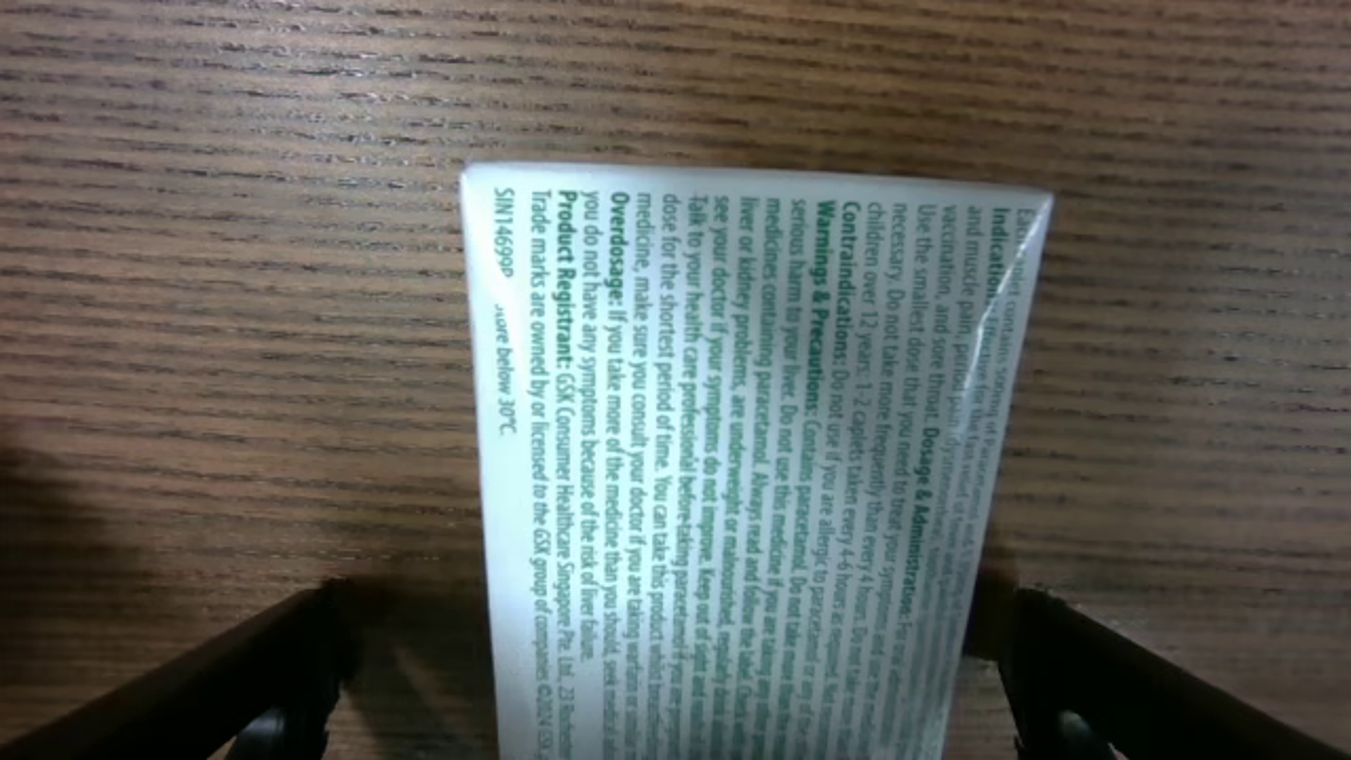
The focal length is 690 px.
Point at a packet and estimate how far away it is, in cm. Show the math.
Location: (748, 326)
Edges: (482, 461), (997, 461)
Size in pixels = 997 − 482 = 515 px
Actual size ≈ 6.9 cm
Distance from the camera = focal length × actual size / size in pixels = 690 × 6.9 / 515 = 9.2 cm
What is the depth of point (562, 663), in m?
0.101
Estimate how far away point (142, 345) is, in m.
0.093
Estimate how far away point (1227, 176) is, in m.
0.085
